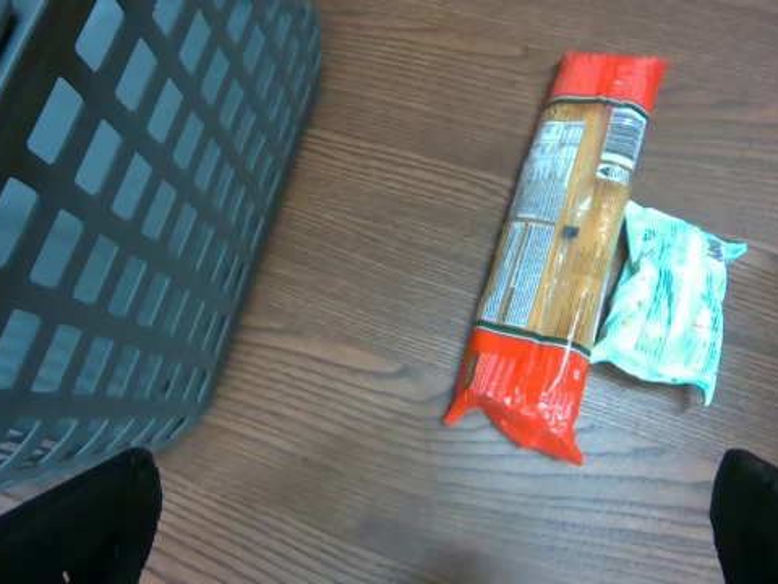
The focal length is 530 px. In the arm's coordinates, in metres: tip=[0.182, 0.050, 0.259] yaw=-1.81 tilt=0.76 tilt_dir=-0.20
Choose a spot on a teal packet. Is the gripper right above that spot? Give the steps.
Teal packet: pixel (660, 341)
Where the gripper would land: (441, 462)
Offset right in the image ≈ 0.139 m
Offset up in the image ≈ 0.074 m
Image right, in the arm's axes = (cos(yaw), sin(yaw)) = (cos(-1.81), sin(-1.81)) = (-0.237, -0.972)
Image up, in the arm's axes = (-sin(yaw), cos(yaw)) = (0.972, -0.237)
Move = offset right × image right + offset up × image up = 0.139 × (-0.237, -0.972) + 0.074 × (0.972, -0.237) = (0.039, -0.153) m
Target = tip + move = (0.182, 0.050) + (0.039, -0.153) = (0.221, -0.103) m
Distance to move = √(0.039² + (-0.153)²) = 0.158 m
Lined up (within 0.02 m)? 0.158 ≥ 0.02, so no
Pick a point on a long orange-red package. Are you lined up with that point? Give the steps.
Long orange-red package: pixel (527, 356)
Where the gripper would land: (441, 462)
Offset right in the image ≈ 0.054 m
Offset up in the image ≈ 0.064 m
Image right, in the arm's axes = (cos(yaw), sin(yaw)) = (cos(-1.81), sin(-1.81)) = (-0.237, -0.972)
Image up, in the arm's axes = (-sin(yaw), cos(yaw)) = (0.972, -0.237)
Move = offset right × image right + offset up × image up = 0.054 × (-0.237, -0.972) + 0.064 × (0.972, -0.237) = (0.049, -0.068) m
Target = tip + move = (0.182, 0.050) + (0.049, -0.068) = (0.231, -0.018) m
Distance to move = √(0.049² + (-0.068)²) = 0.084 m
Lined up (within 0.02 m)? 0.084 ≥ 0.02, so no
